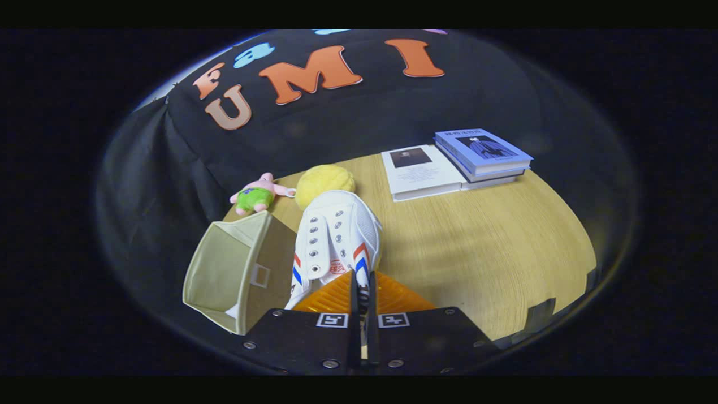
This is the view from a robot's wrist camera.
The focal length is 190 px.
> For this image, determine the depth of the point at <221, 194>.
About 35.7 in
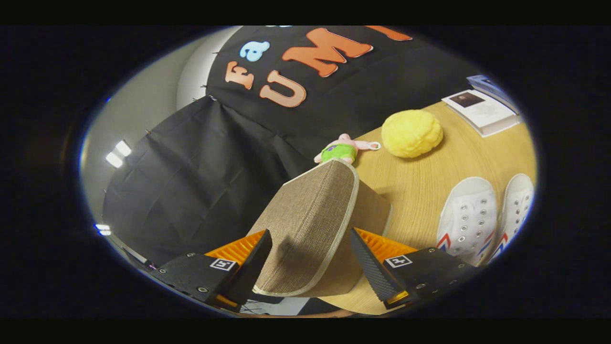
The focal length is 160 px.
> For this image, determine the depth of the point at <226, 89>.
About 31.1 in
